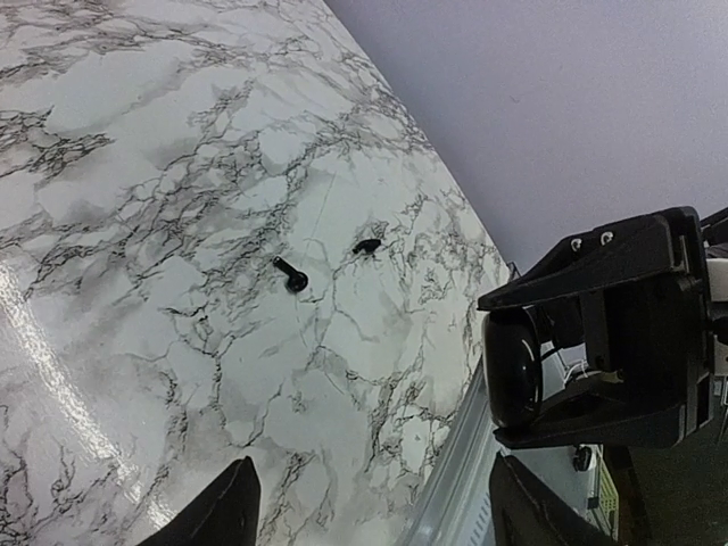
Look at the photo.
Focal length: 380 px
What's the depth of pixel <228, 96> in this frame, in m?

Around 0.329 meters.

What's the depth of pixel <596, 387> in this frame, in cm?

Around 16.2 centimeters.

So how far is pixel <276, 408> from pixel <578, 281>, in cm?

Around 20.5 centimeters.

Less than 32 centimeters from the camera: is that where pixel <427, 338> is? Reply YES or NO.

NO.

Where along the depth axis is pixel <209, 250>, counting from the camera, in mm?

Around 257 millimeters.

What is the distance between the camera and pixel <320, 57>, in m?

Around 0.503 meters.

